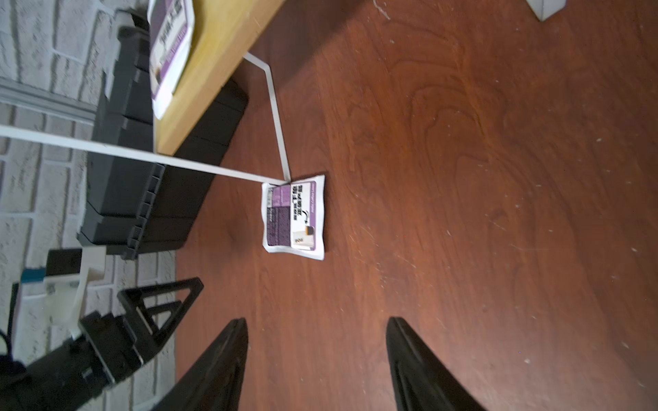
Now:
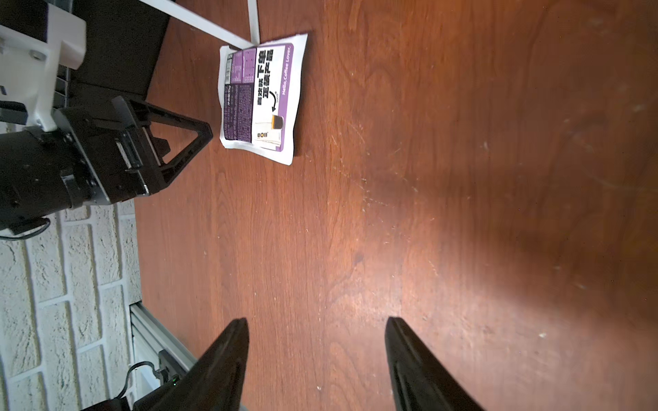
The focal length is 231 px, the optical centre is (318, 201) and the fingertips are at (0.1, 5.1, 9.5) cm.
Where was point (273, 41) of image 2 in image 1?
[301, 180]
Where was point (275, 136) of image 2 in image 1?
[308, 240]
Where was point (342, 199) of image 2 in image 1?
[365, 280]
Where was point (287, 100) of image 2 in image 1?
[315, 215]
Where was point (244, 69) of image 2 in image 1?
[282, 197]
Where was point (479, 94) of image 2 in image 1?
[436, 203]
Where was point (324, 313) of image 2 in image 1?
[367, 384]
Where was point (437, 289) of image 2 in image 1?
[449, 340]
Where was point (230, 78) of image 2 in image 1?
[271, 203]
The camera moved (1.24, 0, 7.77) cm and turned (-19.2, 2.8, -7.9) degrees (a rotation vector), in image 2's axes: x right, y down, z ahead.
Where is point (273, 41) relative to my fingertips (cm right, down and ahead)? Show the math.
Same point in image 1: (301, 180)
Lens distortion: small, but non-square pixels can throw off triangulation
Estimated depth ≈ 19.5 cm
Right of the camera ≈ -3.8 cm
Down from the camera ≈ -12.7 cm
Offset = (right, down, depth) - fingertips = (-3.8, -12.7, 19.5) - (0.1, 5.1, 9.5) = (-3.9, -17.8, 10.0) cm
Between the fingers? no
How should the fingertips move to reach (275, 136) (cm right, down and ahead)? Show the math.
Same point in image 1: (308, 240)
Lens distortion: small, but non-square pixels can throw off triangulation
Estimated depth ≈ 20.0 cm
Right of the camera ≈ -3.8 cm
Down from the camera ≈ -5.3 cm
Offset = (right, down, depth) - fingertips = (-3.8, -5.3, 20.0) - (0.1, 5.1, 9.5) = (-3.9, -10.4, 10.5) cm
Between the fingers? no
